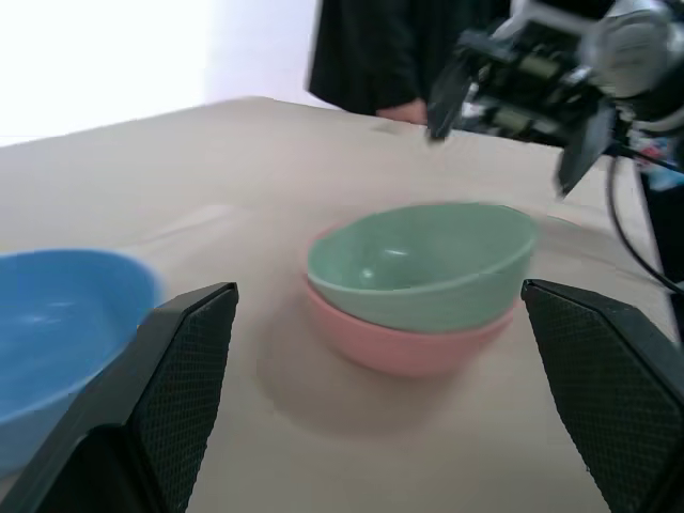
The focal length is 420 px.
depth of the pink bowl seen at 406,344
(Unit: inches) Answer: 8.0 inches.
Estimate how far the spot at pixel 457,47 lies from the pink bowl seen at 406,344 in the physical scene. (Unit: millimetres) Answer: 184 millimetres.
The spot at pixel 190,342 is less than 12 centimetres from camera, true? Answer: Yes.
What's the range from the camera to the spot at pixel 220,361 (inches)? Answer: 3.5 inches.
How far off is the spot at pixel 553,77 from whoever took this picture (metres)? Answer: 0.241 metres.
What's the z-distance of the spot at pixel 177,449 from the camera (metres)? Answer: 0.067 metres.
